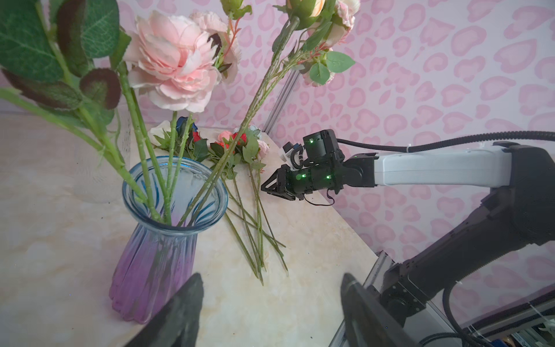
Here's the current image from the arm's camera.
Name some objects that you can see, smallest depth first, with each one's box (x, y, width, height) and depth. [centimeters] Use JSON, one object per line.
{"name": "pink artificial flower", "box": [123, 11, 98, 101], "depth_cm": 14.0}
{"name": "pink artificial flower", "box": [190, 11, 51, 73], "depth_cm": 21.7}
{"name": "glass vase", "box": [109, 158, 119, 166], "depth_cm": 26.7}
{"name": "pink artificial flower", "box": [257, 140, 13, 19], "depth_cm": 71.0}

